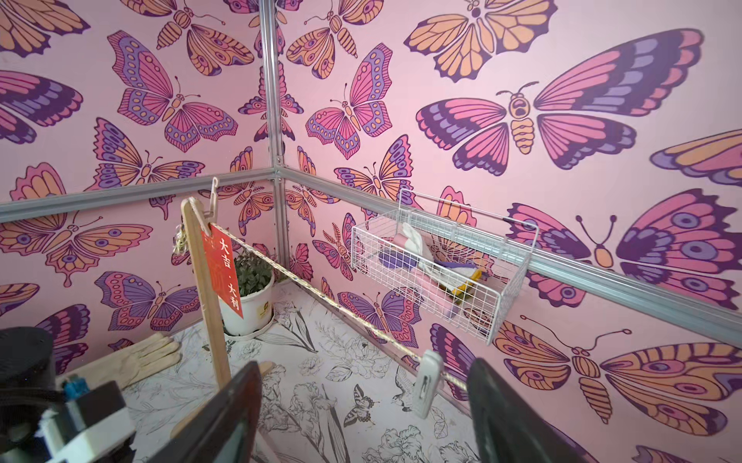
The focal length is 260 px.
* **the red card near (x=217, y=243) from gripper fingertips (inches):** 13.4
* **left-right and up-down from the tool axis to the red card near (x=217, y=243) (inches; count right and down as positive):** (-8.2, 3.7)
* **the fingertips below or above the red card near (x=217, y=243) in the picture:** below
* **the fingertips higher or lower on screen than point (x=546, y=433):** higher
